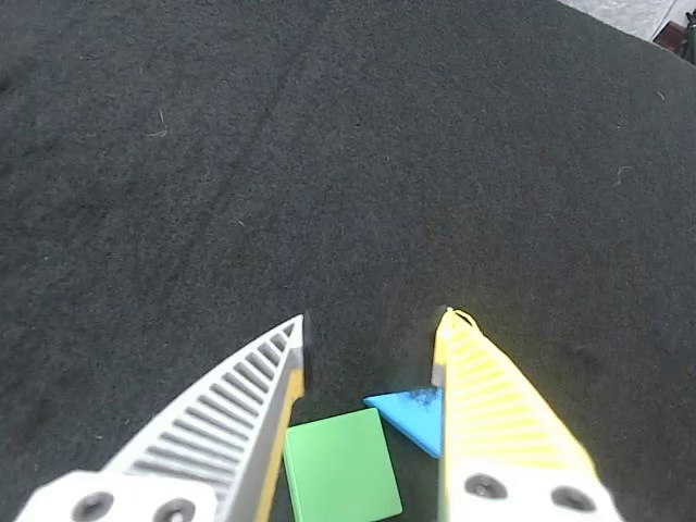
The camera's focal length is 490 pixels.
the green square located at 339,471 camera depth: 164 mm
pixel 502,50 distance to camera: 271 mm
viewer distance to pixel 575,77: 276 mm
